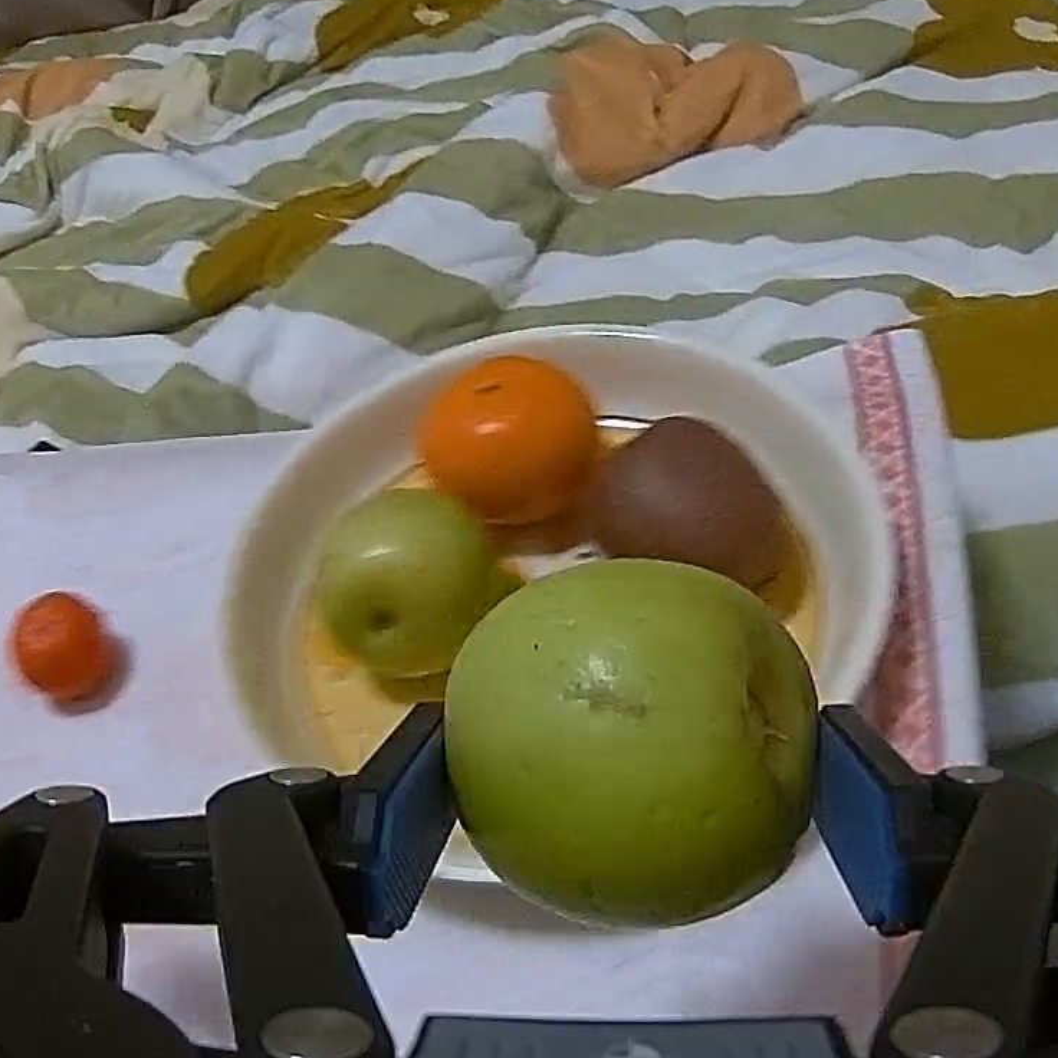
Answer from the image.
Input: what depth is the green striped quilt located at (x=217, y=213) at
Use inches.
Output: Roughly 34.5 in.
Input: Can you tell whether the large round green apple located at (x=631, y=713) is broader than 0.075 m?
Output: No.
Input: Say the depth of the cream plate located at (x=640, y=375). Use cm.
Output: Roughly 37.4 cm.
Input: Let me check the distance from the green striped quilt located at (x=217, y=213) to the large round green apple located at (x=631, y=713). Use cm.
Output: Roughly 87.9 cm.
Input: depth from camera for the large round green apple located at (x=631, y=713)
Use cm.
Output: Roughly 11.4 cm.
